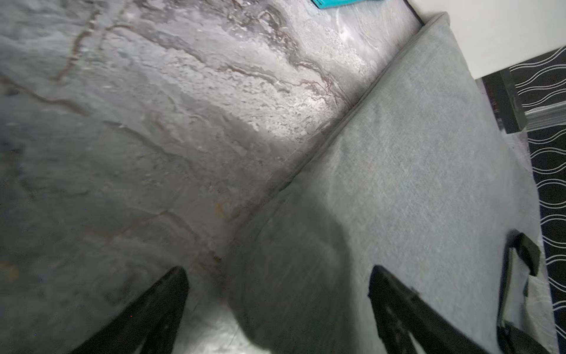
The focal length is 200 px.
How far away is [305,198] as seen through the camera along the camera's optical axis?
0.370 feet

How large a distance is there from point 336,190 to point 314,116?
6.4 centimetres

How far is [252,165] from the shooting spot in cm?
12.6

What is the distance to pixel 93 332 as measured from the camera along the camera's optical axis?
0.270 ft

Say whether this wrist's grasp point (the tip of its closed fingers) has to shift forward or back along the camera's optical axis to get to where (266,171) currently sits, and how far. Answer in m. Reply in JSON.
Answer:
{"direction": "forward", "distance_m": 0.035}

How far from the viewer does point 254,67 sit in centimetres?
13.9

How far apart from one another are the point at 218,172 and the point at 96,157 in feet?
0.18

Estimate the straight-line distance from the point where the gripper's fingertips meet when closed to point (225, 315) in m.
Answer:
0.04

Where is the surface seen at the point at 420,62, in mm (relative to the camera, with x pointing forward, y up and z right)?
(201, 103, 143)

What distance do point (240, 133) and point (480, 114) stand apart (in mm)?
335

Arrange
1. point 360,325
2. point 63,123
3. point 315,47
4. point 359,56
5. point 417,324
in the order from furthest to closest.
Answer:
point 359,56
point 315,47
point 360,325
point 63,123
point 417,324

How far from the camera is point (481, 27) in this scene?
0.780 feet

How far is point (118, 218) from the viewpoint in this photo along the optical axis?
92 millimetres

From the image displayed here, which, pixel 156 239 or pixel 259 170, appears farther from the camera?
pixel 259 170

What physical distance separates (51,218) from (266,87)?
12.7 centimetres

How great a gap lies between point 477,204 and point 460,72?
162 mm

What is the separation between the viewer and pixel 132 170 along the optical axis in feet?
0.32

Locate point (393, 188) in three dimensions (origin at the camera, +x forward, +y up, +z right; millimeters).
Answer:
(141, -12, 81)

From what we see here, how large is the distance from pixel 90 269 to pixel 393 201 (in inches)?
6.71

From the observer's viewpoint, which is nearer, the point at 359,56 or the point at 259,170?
the point at 259,170

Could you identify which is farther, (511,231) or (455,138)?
(511,231)

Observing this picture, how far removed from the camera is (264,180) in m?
0.13

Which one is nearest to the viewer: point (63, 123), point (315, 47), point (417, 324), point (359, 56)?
point (417, 324)

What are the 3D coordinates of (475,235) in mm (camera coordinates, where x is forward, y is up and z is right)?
(189, -58, 187)

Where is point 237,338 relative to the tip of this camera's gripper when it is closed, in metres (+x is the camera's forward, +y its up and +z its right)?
(0.013, -0.035, -0.023)

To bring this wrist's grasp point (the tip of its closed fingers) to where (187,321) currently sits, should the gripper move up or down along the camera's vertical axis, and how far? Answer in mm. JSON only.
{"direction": "down", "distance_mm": 20}

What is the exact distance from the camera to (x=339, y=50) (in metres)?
0.19
